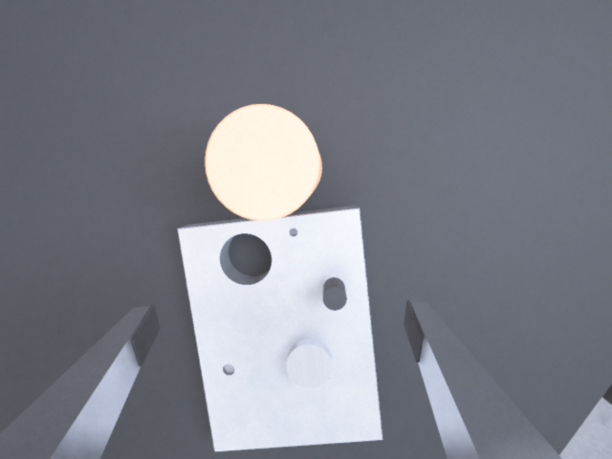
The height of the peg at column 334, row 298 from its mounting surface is 0.017 meters.
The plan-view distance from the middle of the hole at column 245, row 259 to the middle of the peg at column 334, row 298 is 0.046 meters.
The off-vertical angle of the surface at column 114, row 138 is 90 deg.
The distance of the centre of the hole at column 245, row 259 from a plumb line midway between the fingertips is 0.026 meters.
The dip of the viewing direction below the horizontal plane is 81 deg.
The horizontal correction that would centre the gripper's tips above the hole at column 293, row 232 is 0.017 meters.
